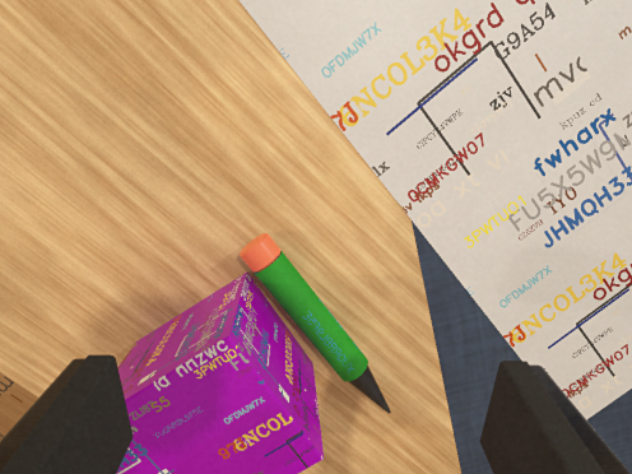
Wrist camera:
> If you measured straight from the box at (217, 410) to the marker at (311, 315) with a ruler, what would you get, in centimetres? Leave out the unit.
6.3
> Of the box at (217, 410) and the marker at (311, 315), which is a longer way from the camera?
marker
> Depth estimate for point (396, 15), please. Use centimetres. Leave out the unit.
17.5
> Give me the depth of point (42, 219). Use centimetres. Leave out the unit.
18.5
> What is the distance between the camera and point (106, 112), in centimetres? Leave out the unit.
17.7
